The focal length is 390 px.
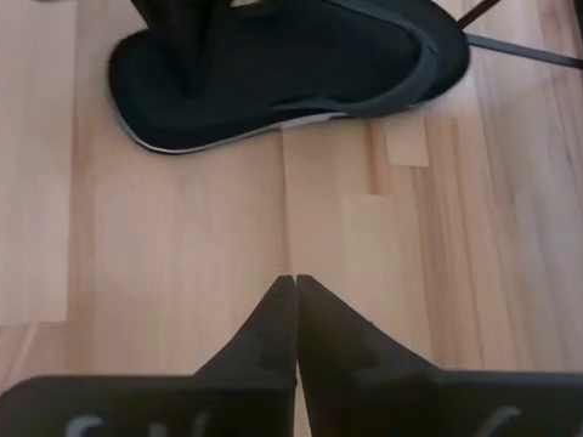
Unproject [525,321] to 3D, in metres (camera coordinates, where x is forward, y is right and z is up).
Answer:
(0.354, 0.200, -0.088)

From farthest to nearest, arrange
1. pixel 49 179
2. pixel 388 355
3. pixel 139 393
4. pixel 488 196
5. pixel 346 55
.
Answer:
1. pixel 488 196
2. pixel 346 55
3. pixel 49 179
4. pixel 388 355
5. pixel 139 393

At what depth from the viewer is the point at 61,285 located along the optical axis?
211mm

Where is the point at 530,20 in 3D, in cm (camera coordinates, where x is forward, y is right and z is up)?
(44.2, 25.4, 21.2)

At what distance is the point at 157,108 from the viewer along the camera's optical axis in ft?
0.815

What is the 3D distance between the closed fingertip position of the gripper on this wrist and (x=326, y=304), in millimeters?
24

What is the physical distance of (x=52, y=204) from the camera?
21.6 cm

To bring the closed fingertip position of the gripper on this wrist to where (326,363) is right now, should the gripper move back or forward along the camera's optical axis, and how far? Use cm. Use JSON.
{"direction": "back", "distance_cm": 3.7}

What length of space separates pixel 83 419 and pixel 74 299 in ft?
0.680

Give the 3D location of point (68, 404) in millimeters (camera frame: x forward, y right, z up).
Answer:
(34, -20, -17)

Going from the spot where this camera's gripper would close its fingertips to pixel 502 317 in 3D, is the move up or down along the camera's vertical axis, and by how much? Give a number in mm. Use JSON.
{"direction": "down", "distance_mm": 64}

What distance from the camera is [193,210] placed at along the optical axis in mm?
250

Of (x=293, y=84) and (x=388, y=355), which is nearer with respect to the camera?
(x=388, y=355)

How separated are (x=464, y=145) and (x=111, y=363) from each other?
1.085ft

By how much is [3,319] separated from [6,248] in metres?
0.038

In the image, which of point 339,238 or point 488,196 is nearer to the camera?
point 339,238

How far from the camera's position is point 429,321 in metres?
0.312

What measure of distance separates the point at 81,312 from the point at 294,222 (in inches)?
5.73

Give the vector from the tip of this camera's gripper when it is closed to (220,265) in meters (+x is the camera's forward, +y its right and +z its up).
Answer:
(0.142, -0.048, -0.011)

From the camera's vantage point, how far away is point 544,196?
396mm

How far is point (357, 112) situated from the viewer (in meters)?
0.303

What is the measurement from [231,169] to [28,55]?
0.141 metres

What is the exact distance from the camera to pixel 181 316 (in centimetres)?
23.5

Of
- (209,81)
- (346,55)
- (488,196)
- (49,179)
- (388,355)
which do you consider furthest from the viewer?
(488,196)

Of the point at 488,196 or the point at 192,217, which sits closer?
the point at 192,217

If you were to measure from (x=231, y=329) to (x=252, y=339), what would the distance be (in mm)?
187

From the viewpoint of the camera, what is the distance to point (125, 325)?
0.221 metres
